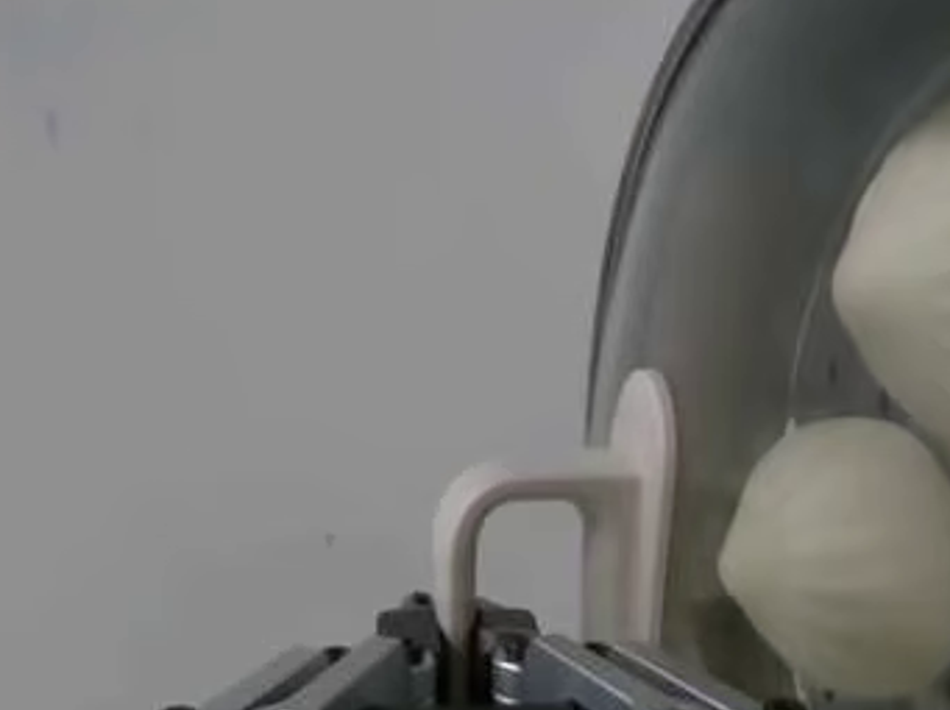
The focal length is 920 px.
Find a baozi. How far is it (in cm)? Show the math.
Position in the image: (845, 561)
Opposite edges: (770, 453), (946, 665)
Size in the image = √((946 - 770)² + (665 - 453)²) = 276 px
Real size ≈ 7.0 cm
Depth = focal length × real size / size in the image = 920 × 7.0 / 276 = 23.3 cm
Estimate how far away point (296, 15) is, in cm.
46.5
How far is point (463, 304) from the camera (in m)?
0.492
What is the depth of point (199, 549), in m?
0.506
